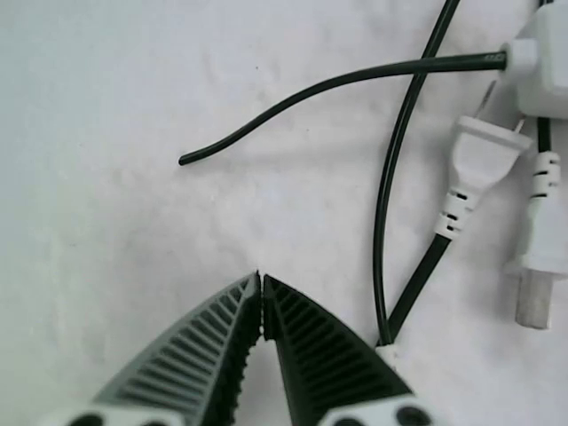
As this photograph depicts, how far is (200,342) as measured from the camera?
99 mm

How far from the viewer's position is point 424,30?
150mm

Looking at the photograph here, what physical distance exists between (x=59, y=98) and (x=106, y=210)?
0.249ft

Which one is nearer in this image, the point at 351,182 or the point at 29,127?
the point at 351,182

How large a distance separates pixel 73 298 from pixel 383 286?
16.2cm

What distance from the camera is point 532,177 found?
0.135m

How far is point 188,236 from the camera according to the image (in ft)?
0.605

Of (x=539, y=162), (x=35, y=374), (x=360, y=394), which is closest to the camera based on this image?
(x=360, y=394)

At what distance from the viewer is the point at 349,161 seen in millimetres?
159

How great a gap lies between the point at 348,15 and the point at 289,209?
0.081 meters

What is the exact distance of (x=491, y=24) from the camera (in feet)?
0.465

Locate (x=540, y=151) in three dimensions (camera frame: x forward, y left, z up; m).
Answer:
(0.134, -0.084, 0.020)

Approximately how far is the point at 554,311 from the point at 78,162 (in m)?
0.224

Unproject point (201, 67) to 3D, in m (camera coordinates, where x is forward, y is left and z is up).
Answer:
(0.188, 0.040, 0.068)

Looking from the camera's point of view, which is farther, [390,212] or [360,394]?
[390,212]

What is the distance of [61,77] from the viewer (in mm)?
228

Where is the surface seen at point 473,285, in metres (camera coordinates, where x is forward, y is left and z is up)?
(0.139, -0.064, -0.025)

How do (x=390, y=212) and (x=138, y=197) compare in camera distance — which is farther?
(x=138, y=197)

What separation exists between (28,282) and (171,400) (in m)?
0.188

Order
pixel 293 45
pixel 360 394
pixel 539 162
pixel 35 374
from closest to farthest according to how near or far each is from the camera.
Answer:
pixel 360 394, pixel 539 162, pixel 293 45, pixel 35 374

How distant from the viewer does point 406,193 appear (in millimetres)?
149

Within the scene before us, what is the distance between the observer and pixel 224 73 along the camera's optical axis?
18.3 centimetres
